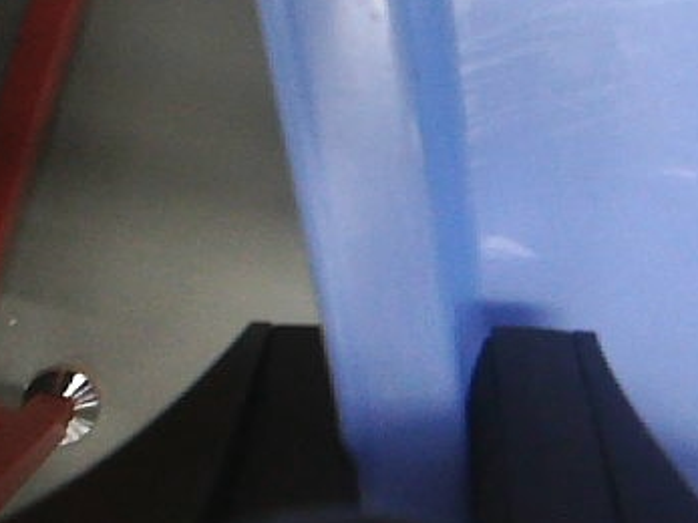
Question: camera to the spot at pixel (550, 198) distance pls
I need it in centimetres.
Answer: The camera is 14.0 centimetres from the spot at pixel (550, 198).

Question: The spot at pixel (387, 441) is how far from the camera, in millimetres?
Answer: About 98 millimetres.

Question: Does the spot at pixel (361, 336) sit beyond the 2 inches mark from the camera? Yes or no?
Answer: yes

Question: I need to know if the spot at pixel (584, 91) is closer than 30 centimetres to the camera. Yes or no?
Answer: yes

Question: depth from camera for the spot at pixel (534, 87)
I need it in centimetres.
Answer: I'd say 13.5 centimetres.

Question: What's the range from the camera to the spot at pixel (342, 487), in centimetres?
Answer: Estimated at 9.2 centimetres.

